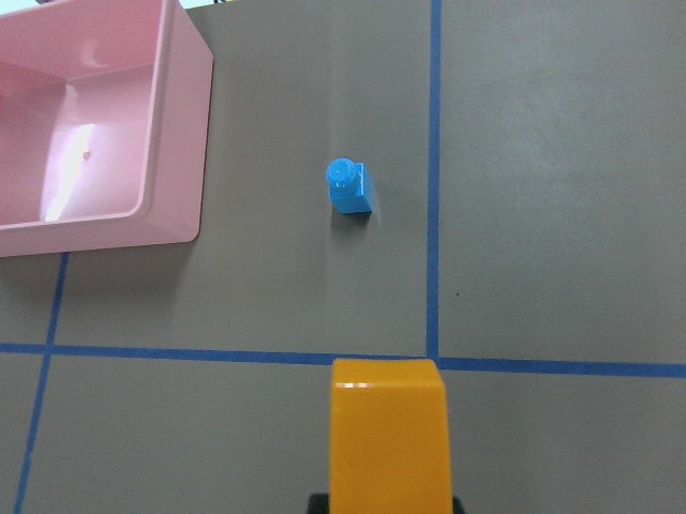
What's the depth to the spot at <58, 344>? 50.9 centimeters.
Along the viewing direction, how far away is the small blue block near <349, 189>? 41.5 centimeters.
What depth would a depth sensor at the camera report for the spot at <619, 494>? 34.9 centimeters.
